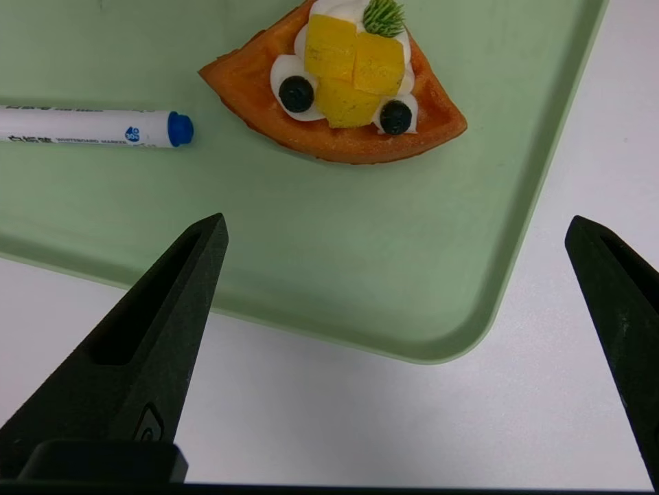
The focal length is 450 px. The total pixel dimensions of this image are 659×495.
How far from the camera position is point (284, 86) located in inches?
6.50

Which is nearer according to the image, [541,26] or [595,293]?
[595,293]

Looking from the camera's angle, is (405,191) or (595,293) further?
(405,191)

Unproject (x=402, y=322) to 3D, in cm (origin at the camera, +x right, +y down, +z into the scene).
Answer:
(3.9, 3.9, 23.2)

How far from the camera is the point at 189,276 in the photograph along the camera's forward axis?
95 mm

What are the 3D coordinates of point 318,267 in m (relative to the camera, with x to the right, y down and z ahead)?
(-0.005, 0.010, 0.227)

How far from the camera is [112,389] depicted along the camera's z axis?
6.9 cm

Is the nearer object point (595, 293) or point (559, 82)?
point (595, 293)

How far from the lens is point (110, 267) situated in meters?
0.227

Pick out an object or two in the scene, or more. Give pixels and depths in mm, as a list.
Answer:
- toy waffle wedge (360, 104): 161 mm

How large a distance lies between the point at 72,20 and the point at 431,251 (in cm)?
19.8

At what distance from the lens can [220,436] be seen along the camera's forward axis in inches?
9.74

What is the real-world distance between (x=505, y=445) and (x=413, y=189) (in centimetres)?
15.7

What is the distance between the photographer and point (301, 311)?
0.232 meters

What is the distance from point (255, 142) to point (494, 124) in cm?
11.7

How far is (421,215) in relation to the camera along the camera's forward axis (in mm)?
222

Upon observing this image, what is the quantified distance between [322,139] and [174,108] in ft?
0.264

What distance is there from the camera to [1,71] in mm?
212
